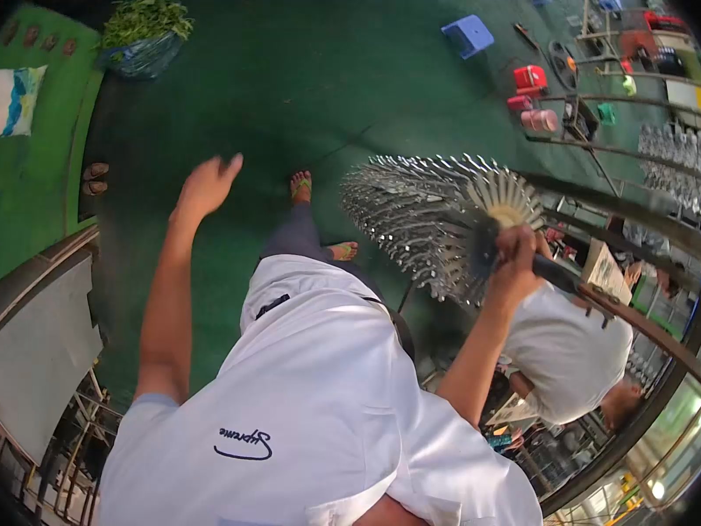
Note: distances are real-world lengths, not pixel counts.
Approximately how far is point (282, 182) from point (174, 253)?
1.058 meters

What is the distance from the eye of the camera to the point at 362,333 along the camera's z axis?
1.050 ft

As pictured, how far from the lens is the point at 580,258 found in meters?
1.677

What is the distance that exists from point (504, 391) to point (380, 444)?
158.0cm

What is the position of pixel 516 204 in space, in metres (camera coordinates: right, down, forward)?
(0.249, -0.086, 0.341)

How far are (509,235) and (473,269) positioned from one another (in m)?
0.083

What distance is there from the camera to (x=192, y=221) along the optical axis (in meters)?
0.347

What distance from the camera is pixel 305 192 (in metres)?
1.298

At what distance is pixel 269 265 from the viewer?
1.591 feet

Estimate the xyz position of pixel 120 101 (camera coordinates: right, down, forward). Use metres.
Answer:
(-1.233, -0.867, 0.838)

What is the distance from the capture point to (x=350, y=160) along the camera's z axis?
1.367m

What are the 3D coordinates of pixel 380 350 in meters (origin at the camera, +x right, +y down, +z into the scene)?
(0.035, 0.100, 0.296)

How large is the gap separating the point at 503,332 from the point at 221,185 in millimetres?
486

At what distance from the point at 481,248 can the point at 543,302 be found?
2.309 feet

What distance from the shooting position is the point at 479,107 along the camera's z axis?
4.576ft

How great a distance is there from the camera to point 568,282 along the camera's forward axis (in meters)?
0.215

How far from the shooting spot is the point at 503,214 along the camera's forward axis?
34.4cm
